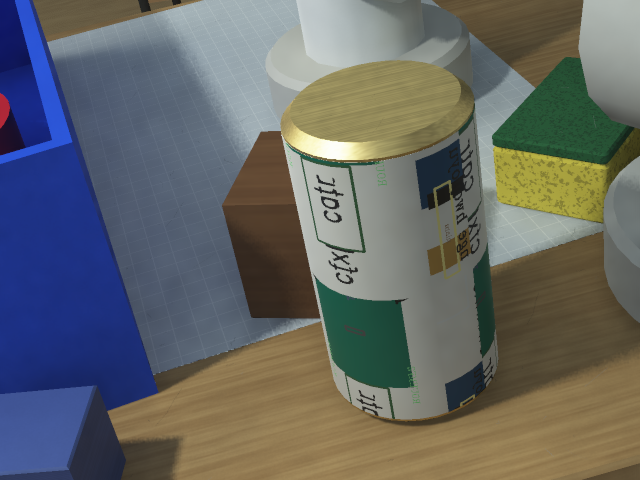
- Looking at this photo, is the sponge at pixel x=561, y=149 or the surface at x=545, y=403 farther from where the picture was taken?
- The sponge at pixel x=561, y=149.
- From this vantage point, how far off is the surface at x=315, y=92?
- Roughly 359 millimetres.
- Find the distance between the can at pixel x=396, y=235 and the camera.
- Roughly 339 millimetres.
- Now find how far the can at pixel x=396, y=235 is from the sponge at pixel x=561, y=149.
- Roughly 154 millimetres.
- What is the depth value of the surface at x=353, y=77?
- Roughly 364 millimetres.
- Estimate the distance that separates the surface at x=545, y=403 and the surface at x=458, y=312.
- Roughly 56 millimetres.
